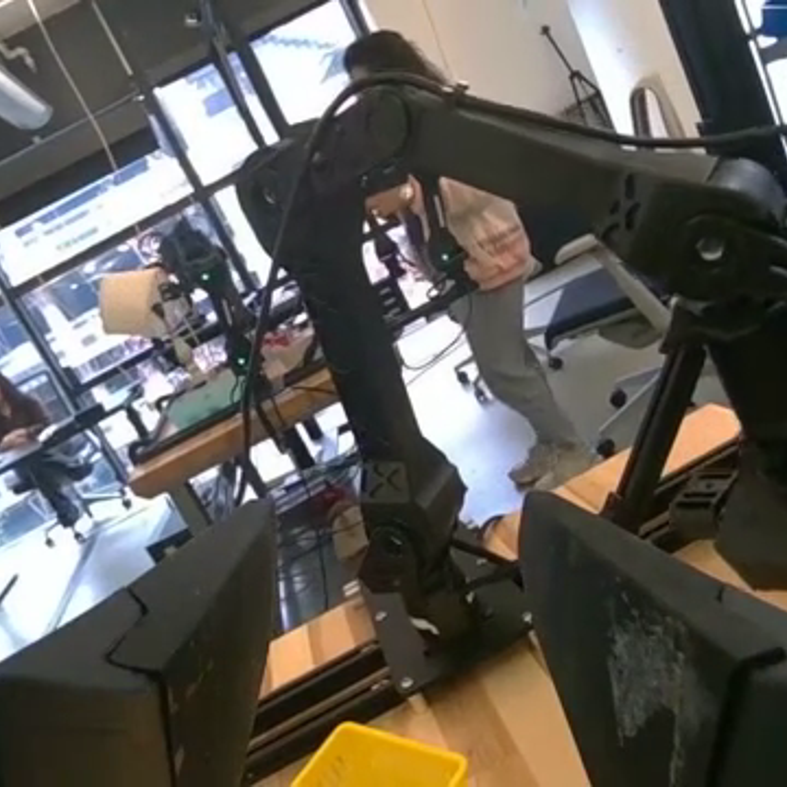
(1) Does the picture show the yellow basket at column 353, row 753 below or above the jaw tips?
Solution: below
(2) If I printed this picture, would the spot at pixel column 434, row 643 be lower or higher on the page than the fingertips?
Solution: lower
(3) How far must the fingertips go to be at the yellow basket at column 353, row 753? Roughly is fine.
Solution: roughly 43 centimetres
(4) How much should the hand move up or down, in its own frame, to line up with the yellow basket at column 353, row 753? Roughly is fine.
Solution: 33 centimetres down
